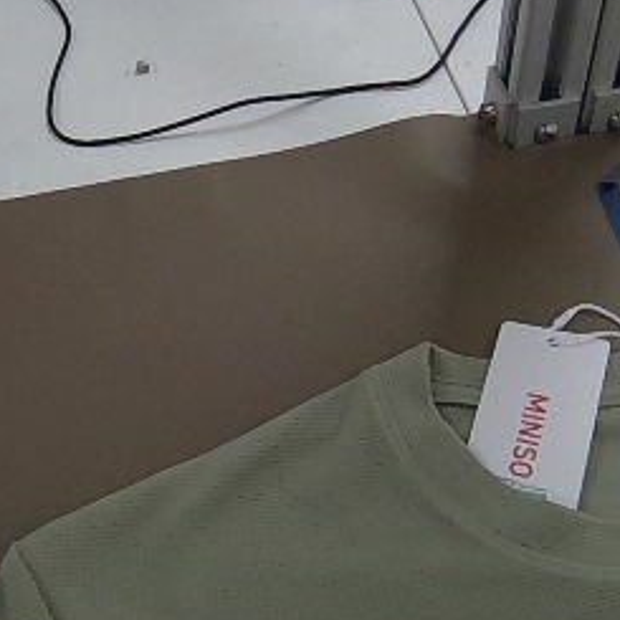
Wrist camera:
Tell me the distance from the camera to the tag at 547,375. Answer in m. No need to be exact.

The scene depth at the tag at 547,375 is 0.43 meters.

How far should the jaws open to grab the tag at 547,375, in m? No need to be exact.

Measured across, the tag at 547,375 comes to 0.04 meters.

